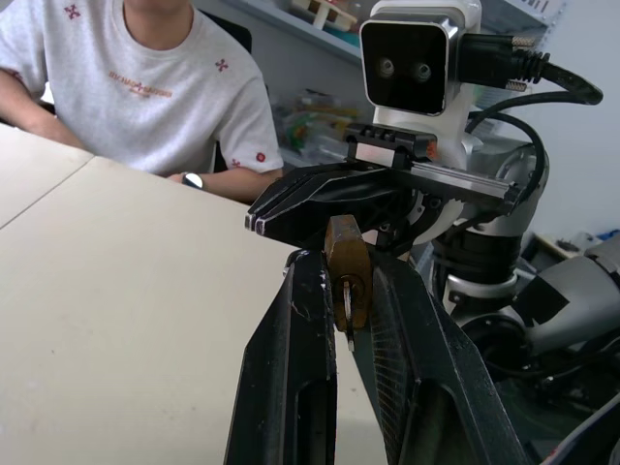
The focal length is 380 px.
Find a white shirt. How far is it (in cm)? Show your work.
Pixel: (147, 108)
Edge pixels: (27, 87), (264, 87)
Span in the image = 264 - 27 = 237 px
Real span ≈ 48.0 cm
Distance = focal length · real span / span in the image = 380 · 48.0 / 237 = 77.0 cm
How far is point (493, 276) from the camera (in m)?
0.292
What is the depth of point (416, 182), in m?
0.157
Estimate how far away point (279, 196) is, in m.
0.123
